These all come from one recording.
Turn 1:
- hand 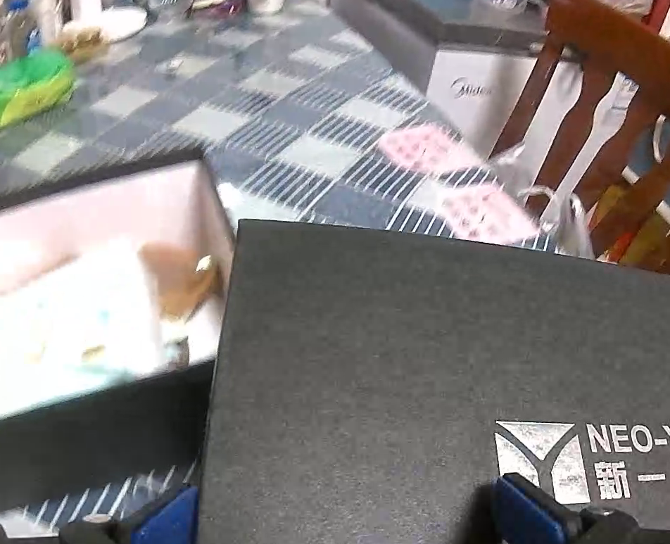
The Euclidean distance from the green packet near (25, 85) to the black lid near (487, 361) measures 0.703 m.
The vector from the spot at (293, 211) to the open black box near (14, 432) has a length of 0.353 m.
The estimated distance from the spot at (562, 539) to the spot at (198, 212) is 0.389 m.
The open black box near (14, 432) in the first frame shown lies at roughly 0.226 m from the camera.
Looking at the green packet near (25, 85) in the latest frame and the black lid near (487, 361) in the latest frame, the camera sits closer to the black lid.
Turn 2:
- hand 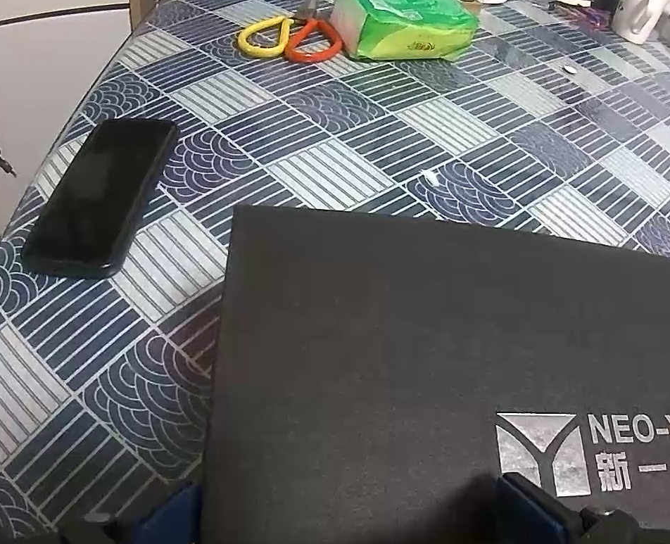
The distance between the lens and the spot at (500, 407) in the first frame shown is 0.158 m.
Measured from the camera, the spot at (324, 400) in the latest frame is 0.154 m away.
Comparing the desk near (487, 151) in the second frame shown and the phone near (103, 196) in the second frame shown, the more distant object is the desk.
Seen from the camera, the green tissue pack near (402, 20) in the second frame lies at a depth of 0.488 m.
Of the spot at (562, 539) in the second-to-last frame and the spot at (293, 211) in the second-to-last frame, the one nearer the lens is the spot at (562, 539) in the second-to-last frame.
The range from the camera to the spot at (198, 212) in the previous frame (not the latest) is 0.430 m.
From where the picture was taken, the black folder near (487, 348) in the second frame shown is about 0.172 m away.
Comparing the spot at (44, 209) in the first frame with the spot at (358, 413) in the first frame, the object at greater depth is the spot at (44, 209) in the first frame.
